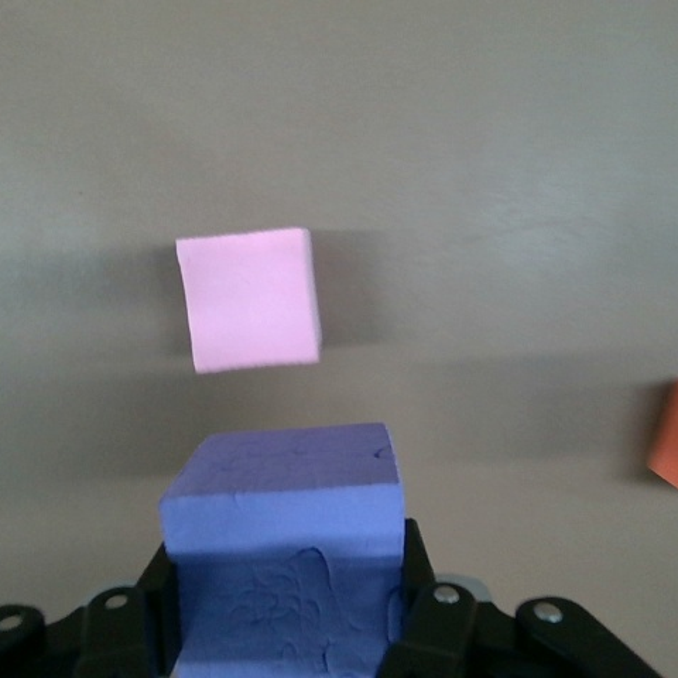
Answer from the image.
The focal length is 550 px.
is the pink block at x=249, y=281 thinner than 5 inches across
yep
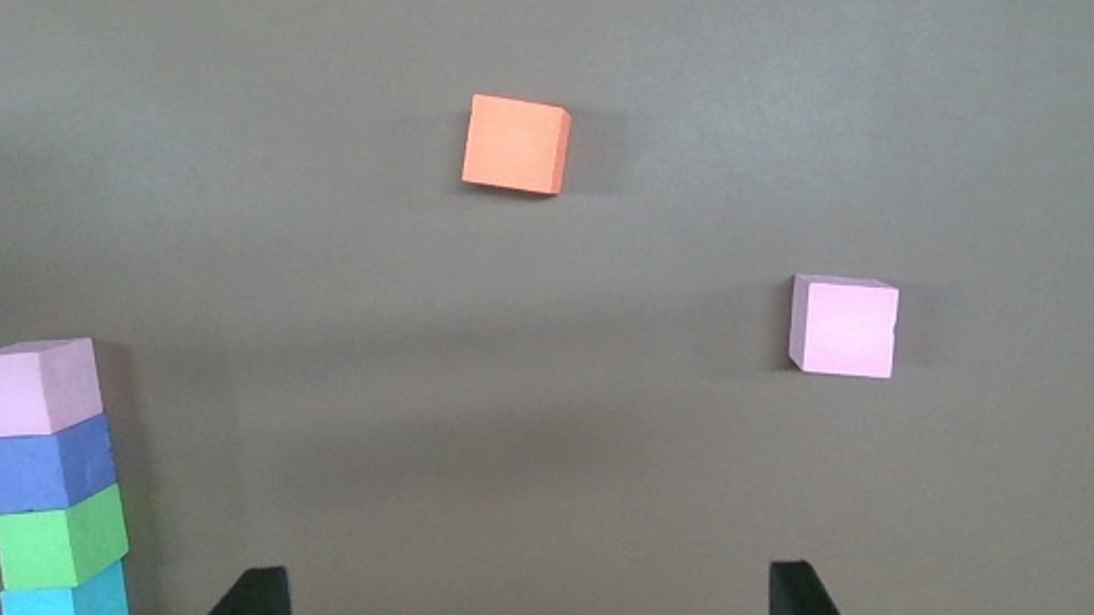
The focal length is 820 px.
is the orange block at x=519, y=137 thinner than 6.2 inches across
yep
